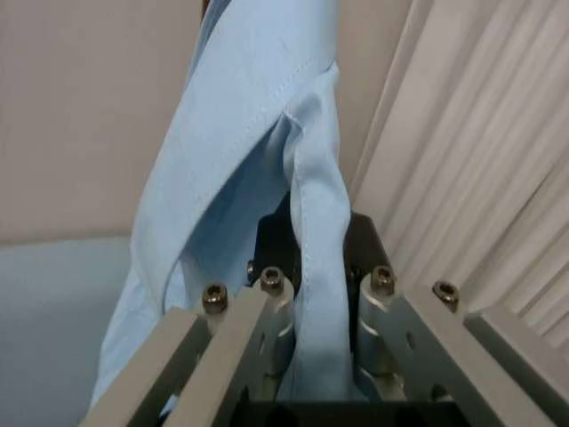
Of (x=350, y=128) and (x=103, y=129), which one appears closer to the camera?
(x=103, y=129)

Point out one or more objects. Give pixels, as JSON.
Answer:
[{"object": "blue fabric", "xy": [303, 241]}]

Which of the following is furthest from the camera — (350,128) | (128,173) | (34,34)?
(350,128)

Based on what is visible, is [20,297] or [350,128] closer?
[20,297]

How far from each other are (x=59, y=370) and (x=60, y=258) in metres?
0.153

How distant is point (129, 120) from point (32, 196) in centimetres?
18.2

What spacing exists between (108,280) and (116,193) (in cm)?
12.4

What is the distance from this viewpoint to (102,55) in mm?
419

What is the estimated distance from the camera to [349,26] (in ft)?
1.949

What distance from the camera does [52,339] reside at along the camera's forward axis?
493 millimetres

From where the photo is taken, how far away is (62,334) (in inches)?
19.63

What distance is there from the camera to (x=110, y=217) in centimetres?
53.9

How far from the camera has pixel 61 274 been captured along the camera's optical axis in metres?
0.504

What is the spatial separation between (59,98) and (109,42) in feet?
0.321

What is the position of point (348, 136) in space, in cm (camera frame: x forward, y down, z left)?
(77.4, -15.7, -18.0)

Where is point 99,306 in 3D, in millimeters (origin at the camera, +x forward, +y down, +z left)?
(516, 125, 331)

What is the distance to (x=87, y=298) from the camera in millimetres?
510

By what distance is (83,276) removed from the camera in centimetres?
51.8
